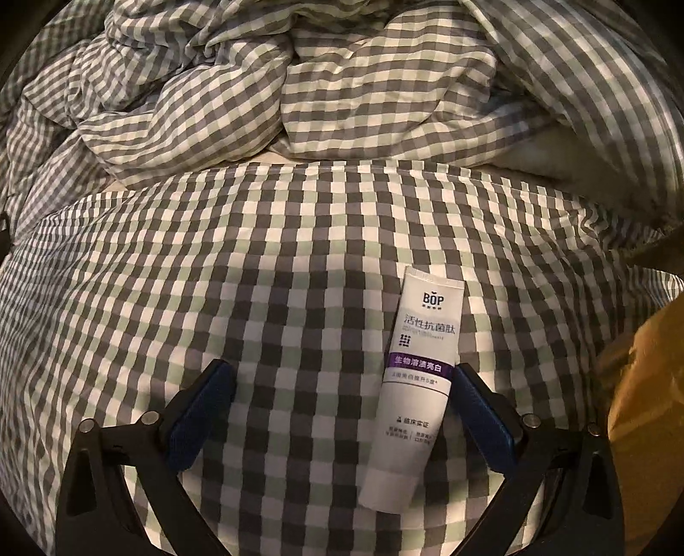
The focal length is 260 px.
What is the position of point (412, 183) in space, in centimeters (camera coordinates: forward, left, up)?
(16.9, -4.9, 7.2)

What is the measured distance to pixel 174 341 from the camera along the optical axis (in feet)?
0.385

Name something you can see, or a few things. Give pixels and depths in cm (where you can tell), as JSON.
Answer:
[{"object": "checked bedsheet", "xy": [214, 278], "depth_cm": 13.8}, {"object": "cardboard box", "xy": [646, 406]}, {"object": "toothpaste tube", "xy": [417, 385], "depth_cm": 9.7}]

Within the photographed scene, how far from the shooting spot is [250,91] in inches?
6.20

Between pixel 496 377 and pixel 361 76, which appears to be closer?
pixel 496 377

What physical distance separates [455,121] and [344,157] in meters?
0.092

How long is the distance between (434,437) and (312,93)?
0.232 m

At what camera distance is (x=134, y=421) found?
9.0 centimetres

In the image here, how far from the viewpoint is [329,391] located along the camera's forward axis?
4.26 inches

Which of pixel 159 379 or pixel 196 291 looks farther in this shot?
pixel 196 291

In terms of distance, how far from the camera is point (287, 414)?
0.336 feet

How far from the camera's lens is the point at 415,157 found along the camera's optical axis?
0.176 metres

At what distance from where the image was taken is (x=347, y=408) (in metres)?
0.104

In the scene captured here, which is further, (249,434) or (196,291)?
(196,291)

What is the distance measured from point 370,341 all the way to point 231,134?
0.194 m

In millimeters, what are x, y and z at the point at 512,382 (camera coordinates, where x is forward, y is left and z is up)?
(103, -83, -46)

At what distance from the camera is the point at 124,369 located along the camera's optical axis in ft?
0.344

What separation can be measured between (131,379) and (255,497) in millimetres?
88
